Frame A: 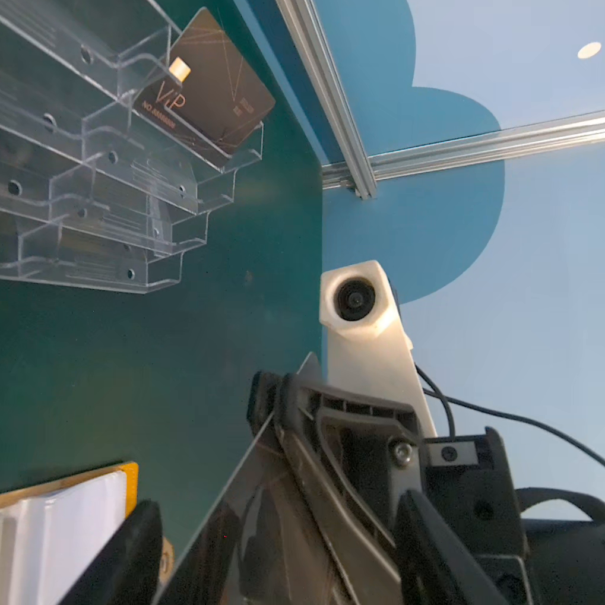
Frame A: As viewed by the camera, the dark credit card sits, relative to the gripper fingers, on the left.
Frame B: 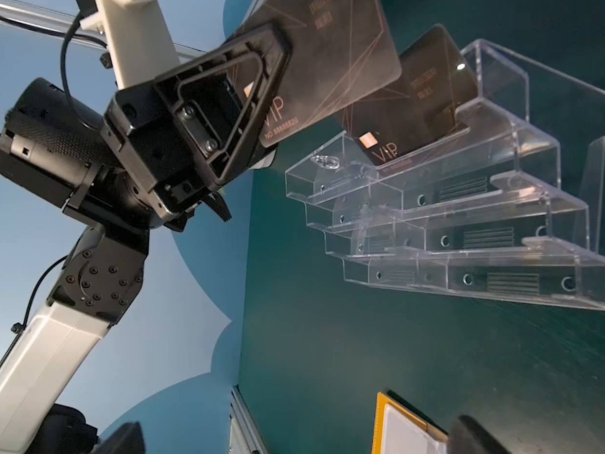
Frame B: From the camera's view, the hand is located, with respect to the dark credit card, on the left.
